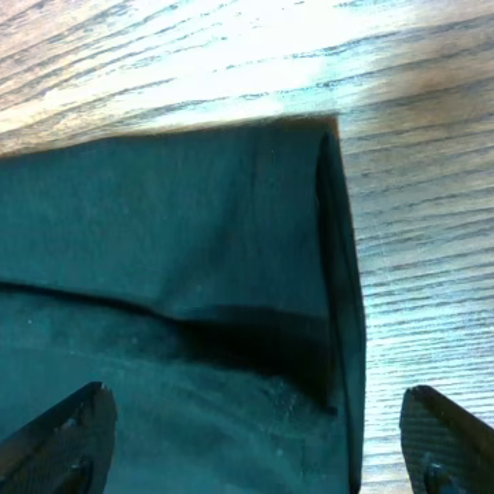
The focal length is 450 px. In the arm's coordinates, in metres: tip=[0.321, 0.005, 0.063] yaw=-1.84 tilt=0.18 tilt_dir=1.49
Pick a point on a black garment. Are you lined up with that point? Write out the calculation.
Black garment: pixel (115, 261)
Going straight down, the gripper lands at: (291, 265)
Offset right in the image: about -0.065 m
Offset up in the image: about -0.005 m
Image right, in the arm's axes = (cos(yaw), sin(yaw)) = (cos(-1.84), sin(-1.84)) = (-0.266, -0.964)
Image up, in the arm's axes = (-sin(yaw), cos(yaw)) = (0.964, -0.266)
Move = offset right * image right + offset up * image up = -0.065 * (-0.266, -0.964) + (-0.005) * (0.964, -0.266) = (0.012, 0.064) m
Target = tip + move = (0.321, 0.005) + (0.012, 0.064) = (0.333, 0.069) m
Distance to move = sqrt(0.012^2 + 0.064^2) = 0.065 m
Lined up (within 0.02 m)? 0.065 >= 0.02, so no
